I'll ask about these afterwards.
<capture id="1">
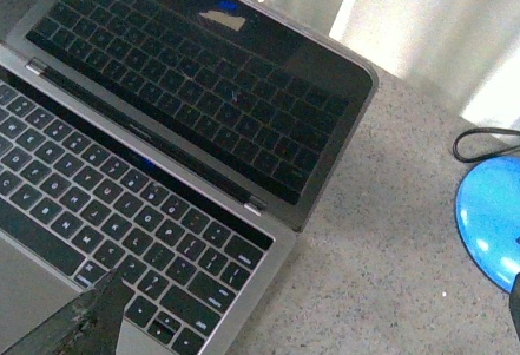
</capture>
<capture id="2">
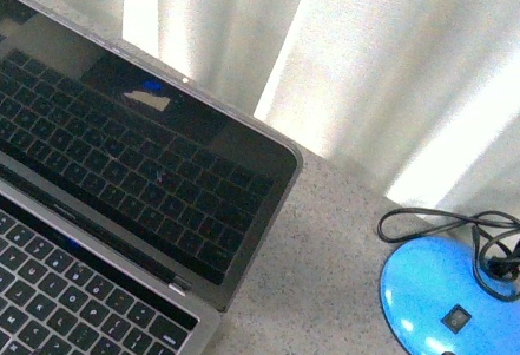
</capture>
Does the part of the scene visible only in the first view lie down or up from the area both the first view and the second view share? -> down
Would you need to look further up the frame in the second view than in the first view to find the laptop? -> no
